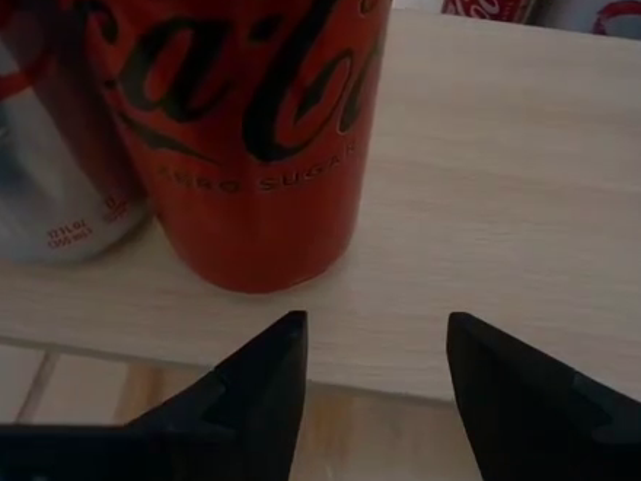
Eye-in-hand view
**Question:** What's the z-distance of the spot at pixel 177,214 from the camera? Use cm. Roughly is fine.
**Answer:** 12 centimeters

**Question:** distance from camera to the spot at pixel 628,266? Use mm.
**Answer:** 170 millimeters

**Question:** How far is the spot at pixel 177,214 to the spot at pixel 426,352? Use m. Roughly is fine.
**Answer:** 0.09 meters

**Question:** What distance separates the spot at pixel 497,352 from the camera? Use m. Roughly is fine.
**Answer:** 0.08 meters

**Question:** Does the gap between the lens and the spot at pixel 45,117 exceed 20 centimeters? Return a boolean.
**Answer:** false

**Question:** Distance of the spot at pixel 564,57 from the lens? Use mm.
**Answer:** 233 millimeters

